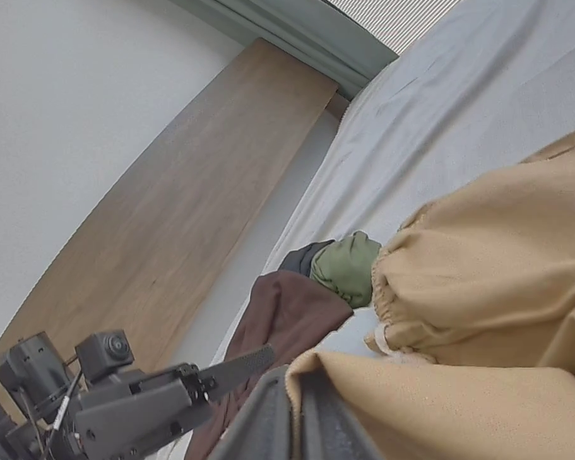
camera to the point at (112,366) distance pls Estimated at 206 millimeters.
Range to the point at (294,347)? The point at (294,347) sits about 372 millimeters away.
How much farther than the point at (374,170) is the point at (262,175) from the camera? Estimated 421 millimeters.
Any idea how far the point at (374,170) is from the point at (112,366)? Estimated: 520 millimeters.
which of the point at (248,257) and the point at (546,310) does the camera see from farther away The point at (248,257) is more distant.
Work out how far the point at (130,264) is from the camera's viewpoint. Its depth is about 819 millimeters.
